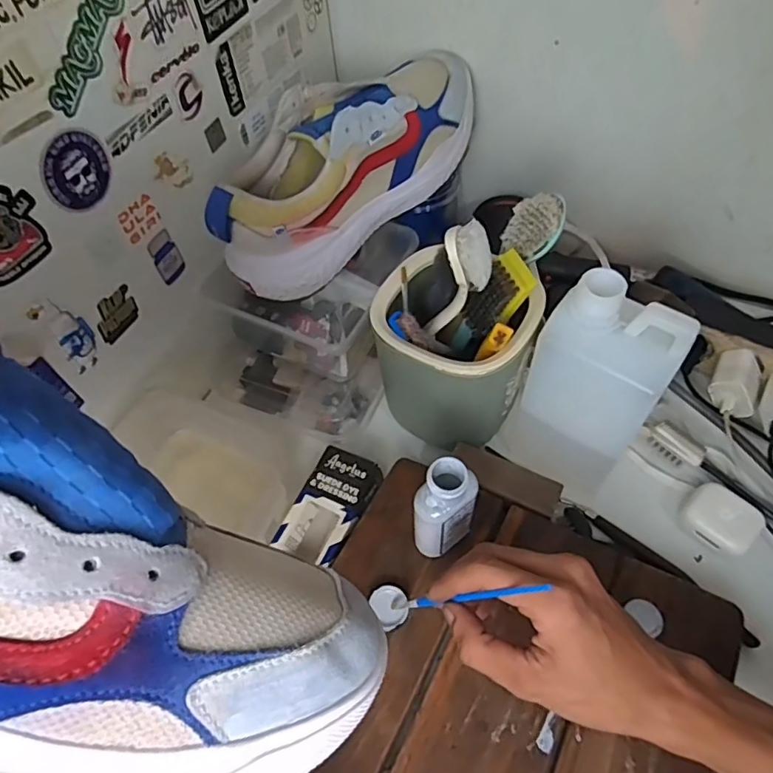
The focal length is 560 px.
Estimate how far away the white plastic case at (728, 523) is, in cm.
46.1
